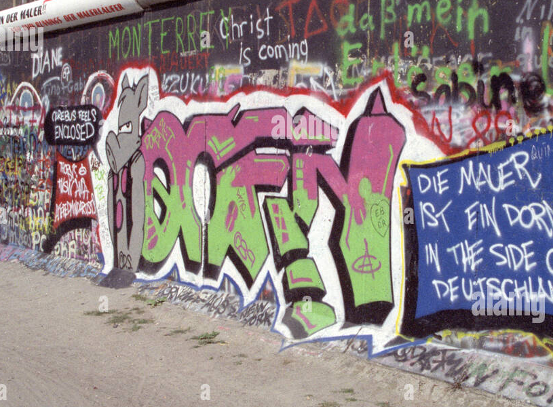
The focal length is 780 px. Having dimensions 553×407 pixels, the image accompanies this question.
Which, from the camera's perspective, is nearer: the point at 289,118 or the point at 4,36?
the point at 289,118

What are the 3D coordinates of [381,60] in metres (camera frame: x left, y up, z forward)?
(-0.80, 1.09, 5.89)

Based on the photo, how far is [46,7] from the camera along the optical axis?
33.8 ft

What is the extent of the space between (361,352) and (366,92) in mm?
1980

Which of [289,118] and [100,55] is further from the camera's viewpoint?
[100,55]

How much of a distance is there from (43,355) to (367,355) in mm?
2725

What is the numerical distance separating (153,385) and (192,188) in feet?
8.80

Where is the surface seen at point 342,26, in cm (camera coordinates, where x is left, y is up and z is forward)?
(-53, 143, 623)

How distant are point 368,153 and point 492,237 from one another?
1252mm

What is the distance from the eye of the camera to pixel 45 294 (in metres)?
9.27

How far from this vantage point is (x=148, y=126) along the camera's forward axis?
8.63m

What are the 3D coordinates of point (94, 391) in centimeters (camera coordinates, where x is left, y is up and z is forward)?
(128, -132, 565)

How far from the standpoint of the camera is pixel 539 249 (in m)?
4.91

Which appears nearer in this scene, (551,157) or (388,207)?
(551,157)

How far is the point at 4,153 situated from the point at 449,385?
868 cm

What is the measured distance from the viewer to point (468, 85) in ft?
17.3

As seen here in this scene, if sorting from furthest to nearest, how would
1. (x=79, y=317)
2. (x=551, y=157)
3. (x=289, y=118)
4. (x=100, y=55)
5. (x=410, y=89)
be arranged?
1. (x=100, y=55)
2. (x=79, y=317)
3. (x=289, y=118)
4. (x=410, y=89)
5. (x=551, y=157)

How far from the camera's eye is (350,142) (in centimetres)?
614

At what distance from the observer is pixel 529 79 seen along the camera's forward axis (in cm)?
490

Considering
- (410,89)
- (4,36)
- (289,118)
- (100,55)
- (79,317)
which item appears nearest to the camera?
(410,89)

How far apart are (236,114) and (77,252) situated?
370 cm

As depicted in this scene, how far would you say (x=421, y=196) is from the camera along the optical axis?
559 centimetres

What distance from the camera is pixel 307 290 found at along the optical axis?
21.8ft
